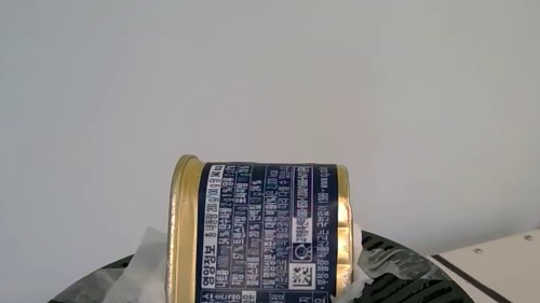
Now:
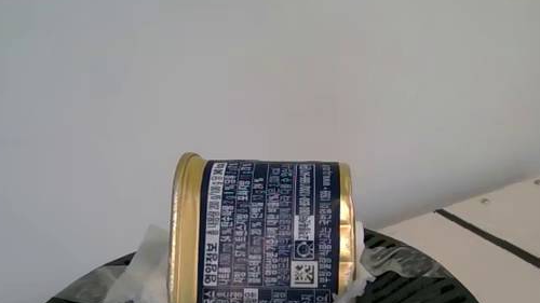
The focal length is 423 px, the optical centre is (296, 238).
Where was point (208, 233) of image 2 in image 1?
moved
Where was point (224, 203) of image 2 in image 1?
moved
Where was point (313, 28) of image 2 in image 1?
[335, 85]
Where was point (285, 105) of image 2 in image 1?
[303, 150]
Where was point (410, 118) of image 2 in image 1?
[415, 170]
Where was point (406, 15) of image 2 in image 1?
[419, 80]
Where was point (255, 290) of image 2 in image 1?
moved
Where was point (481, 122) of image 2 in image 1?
[479, 179]
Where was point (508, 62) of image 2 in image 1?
[507, 127]
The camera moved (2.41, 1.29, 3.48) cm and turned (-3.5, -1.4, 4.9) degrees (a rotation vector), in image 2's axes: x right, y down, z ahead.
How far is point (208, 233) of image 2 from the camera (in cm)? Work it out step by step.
Same point in image 1: it moved, so can't triangulate
Depth by eye: about 10.6 cm
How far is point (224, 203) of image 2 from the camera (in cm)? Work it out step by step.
Same point in image 1: it moved, so can't triangulate
Depth by eye: about 10.8 cm
